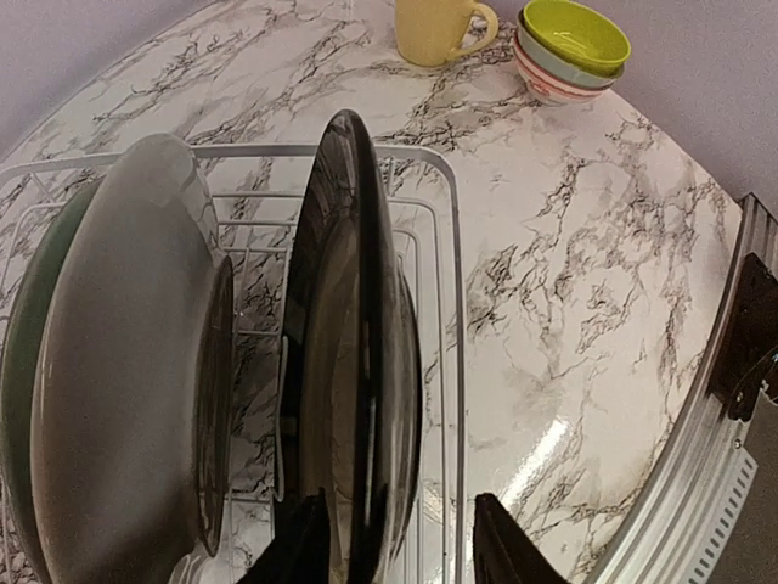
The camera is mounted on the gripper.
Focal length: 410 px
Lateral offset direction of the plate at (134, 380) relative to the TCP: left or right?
left
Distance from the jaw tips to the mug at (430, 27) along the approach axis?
34.7 centimeters
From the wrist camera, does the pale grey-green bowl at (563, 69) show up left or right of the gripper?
right
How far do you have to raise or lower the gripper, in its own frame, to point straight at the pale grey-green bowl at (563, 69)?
14.7 centimeters up
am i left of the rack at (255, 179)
no
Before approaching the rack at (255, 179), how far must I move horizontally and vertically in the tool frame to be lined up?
12.0 centimeters to the left, then 4.6 centimeters up
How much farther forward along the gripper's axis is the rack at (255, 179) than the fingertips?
27.2 centimeters
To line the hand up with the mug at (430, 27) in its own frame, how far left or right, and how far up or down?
3.0 centimeters to the right, then 18.5 centimeters up
